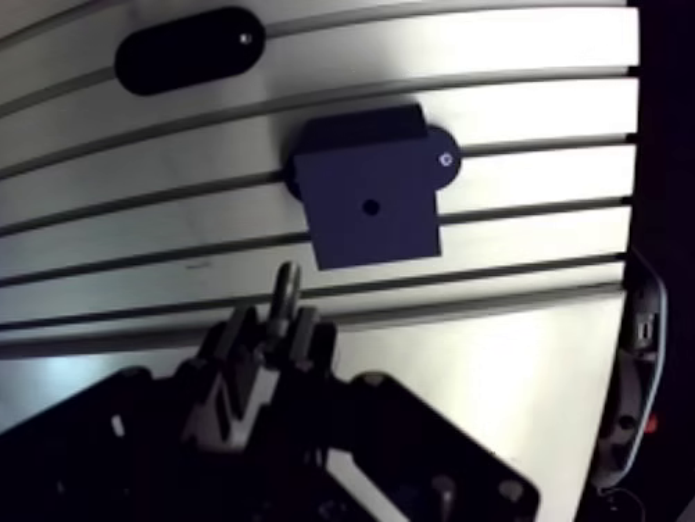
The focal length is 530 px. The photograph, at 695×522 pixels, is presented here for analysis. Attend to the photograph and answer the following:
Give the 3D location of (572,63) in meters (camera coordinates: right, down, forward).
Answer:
(0.147, -0.132, 0.311)

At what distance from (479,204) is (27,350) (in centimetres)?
44.7

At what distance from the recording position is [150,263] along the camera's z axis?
1.341 ft

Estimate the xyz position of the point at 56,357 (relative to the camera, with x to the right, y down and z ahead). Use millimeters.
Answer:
(-283, 91, 454)

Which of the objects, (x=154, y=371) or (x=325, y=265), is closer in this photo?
(x=325, y=265)

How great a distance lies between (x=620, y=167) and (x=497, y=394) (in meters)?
0.228

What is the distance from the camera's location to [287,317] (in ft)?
0.599

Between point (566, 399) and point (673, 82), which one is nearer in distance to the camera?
point (566, 399)

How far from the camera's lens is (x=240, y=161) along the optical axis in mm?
361

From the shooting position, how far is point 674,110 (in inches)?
48.23

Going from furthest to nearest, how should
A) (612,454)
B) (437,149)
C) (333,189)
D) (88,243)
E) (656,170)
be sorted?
(656,170), (612,454), (88,243), (437,149), (333,189)

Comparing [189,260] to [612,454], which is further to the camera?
[612,454]

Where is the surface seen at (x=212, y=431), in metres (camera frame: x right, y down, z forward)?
(-0.035, 0.043, 0.128)

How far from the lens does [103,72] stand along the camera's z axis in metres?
0.332

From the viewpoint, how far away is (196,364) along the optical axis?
0.449 feet

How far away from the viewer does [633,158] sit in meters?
0.342

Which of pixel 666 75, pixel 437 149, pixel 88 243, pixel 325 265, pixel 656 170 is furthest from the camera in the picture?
pixel 656 170

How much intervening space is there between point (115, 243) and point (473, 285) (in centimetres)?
28.7

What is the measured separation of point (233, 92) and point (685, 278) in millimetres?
1686

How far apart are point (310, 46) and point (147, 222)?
0.182 m

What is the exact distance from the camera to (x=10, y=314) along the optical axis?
44.6cm

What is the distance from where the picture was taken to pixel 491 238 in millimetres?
384

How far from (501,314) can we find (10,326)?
18.42 inches
